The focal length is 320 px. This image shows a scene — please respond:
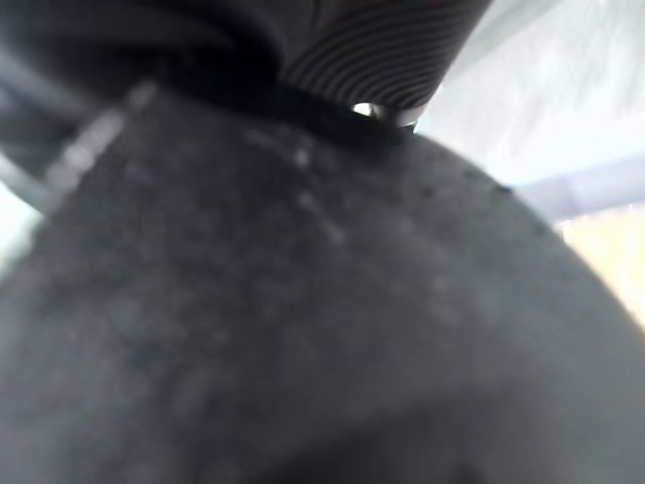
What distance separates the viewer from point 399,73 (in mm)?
62

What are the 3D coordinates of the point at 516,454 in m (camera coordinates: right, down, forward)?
(0.023, 0.022, 0.035)

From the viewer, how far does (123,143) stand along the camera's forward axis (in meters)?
0.046

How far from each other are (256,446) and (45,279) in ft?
0.110

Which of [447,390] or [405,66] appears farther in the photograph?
[405,66]

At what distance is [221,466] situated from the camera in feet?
0.104

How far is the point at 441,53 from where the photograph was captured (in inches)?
2.35

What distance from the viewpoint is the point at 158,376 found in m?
0.036

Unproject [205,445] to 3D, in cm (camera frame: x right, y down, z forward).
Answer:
(-1.0, 1.9, 3.3)

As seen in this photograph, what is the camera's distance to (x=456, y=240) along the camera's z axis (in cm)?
5.0

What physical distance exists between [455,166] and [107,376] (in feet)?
0.198

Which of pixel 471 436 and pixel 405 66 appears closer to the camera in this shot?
pixel 471 436

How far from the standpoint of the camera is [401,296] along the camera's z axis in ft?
0.143

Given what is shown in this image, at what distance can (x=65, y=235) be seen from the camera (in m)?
0.042

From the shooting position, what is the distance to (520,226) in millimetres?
55

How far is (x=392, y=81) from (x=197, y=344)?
0.198 ft

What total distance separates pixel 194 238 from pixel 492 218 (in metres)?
0.048

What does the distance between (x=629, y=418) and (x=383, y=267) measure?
0.034 metres

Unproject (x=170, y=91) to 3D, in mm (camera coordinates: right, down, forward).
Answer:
(-20, -25, 48)
